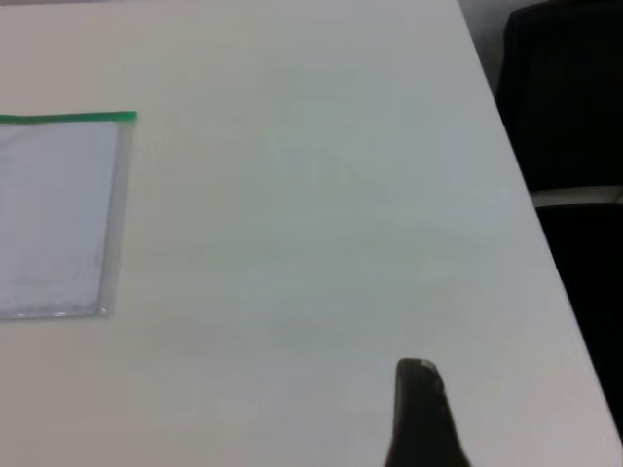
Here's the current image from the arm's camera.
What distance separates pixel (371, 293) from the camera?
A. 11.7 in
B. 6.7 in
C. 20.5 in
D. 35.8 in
C. 20.5 in
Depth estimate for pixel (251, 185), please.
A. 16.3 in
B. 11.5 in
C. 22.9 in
C. 22.9 in
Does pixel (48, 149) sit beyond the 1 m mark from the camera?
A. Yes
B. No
B. No
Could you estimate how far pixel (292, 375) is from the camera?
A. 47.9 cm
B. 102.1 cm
A. 47.9 cm
